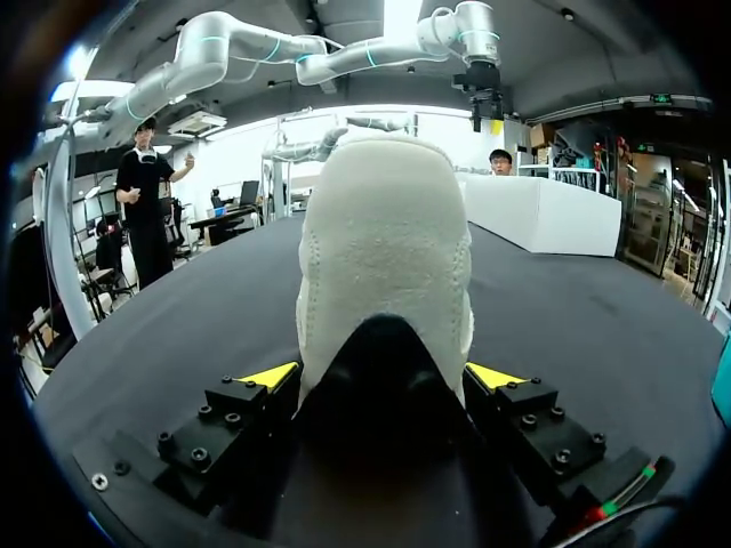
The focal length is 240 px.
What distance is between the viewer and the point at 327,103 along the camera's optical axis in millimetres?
3619

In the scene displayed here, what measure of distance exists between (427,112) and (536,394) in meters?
5.24

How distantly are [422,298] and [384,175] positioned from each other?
4.4cm

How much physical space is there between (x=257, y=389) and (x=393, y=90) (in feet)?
16.59

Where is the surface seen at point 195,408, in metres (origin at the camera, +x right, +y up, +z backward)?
(-0.111, -0.076, -0.095)

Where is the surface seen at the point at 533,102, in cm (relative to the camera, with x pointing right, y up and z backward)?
(286.8, 338.7, -289.3)

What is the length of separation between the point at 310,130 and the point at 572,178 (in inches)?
179.75

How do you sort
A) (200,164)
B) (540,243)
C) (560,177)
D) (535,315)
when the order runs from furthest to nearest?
(200,164), (560,177), (540,243), (535,315)

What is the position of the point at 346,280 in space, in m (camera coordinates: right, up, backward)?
(-0.012, 0.000, -0.078)

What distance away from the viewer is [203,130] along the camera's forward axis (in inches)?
132.70

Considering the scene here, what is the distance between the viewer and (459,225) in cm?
8.1

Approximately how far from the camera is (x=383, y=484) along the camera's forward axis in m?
0.07

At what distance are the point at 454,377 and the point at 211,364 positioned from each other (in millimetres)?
159

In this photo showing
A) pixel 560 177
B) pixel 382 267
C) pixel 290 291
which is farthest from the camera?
pixel 560 177

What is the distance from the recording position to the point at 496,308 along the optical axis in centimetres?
20.7

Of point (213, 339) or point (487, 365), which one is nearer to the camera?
point (487, 365)

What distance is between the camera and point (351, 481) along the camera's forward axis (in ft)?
0.24

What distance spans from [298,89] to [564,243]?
520.3 cm

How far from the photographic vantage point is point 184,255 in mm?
3345

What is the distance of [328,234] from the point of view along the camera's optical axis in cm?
7.9

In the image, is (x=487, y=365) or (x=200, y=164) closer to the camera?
(x=487, y=365)

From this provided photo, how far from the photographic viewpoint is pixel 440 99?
360.4 centimetres

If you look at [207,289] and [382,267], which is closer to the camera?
[382,267]
